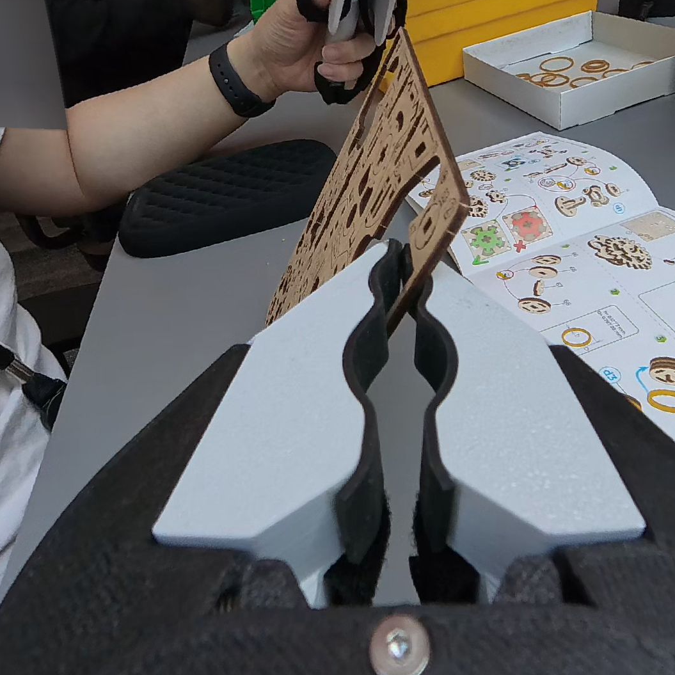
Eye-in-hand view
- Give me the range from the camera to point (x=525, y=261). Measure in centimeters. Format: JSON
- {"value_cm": 29.6}
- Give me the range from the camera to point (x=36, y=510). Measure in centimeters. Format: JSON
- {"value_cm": 27.0}
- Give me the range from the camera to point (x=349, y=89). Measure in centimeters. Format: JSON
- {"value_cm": 42.0}
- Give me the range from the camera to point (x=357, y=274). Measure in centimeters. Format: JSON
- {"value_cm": 11.7}
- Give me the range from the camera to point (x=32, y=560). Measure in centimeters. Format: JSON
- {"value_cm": 7.0}
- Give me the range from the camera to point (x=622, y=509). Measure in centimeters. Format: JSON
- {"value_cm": 6.5}
